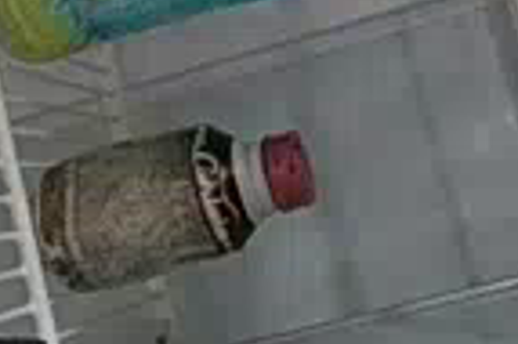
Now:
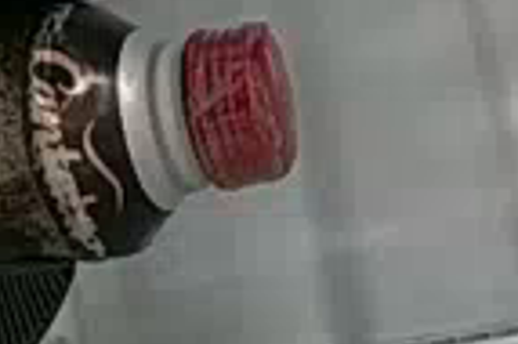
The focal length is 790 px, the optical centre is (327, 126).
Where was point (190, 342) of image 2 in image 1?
[249, 315]
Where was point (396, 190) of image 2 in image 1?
[377, 209]
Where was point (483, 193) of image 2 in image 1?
[431, 209]
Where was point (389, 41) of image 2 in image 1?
[367, 115]
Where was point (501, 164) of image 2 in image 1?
[441, 190]
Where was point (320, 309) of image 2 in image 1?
[332, 288]
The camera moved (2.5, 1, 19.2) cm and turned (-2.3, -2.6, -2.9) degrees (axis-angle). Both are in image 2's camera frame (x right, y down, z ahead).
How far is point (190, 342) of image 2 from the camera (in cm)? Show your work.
Match in image 1: (249, 315)
Lens distortion: small
Without the rotation = (249, 315) rotated by (2.3, 2.6, 2.9) degrees = (277, 278)
Shift in x = 277 - 190 = 87 px
Pixels from centre = 277 - 327 = -50 px
Depth = (focal length * move right - pixels from centre * move ahead) / shift = (790 * 2.5 - (-50) * 19.2) / 87 = (1975 - (-960)) / 87 = 2935 / 87 = 33.7 cm
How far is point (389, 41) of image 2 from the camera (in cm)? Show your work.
Match in image 1: (367, 115)
Lens distortion: small
Without the rotation = (367, 115) rotated by (2.3, 2.6, 2.9) degrees = (404, 86)
Shift in y = 86 - 41 = 45 px
Pixels from centre = 86 - 126 = -40 px
Depth = (focal length * move down - pixels from centre * move ahead) / shift = (790 * 1 - (-40) * 19.2) / 45 = (790 - (-768)) / 45 = 1558 / 45 = 34.6 cm
